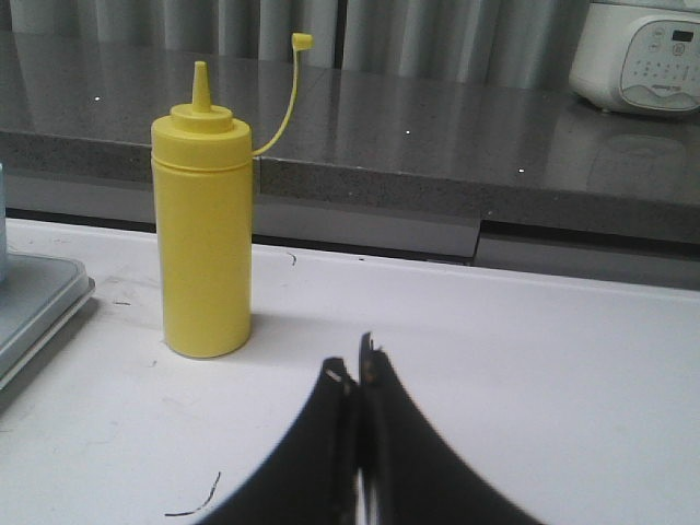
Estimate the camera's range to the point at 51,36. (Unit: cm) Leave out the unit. 107.0
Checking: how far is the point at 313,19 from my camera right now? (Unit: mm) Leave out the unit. 1044
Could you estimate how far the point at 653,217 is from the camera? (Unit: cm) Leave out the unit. 51.1
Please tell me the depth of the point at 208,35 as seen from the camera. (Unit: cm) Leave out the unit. 108.9
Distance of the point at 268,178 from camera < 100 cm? yes
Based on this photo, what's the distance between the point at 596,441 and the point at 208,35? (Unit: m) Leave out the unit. 1.022
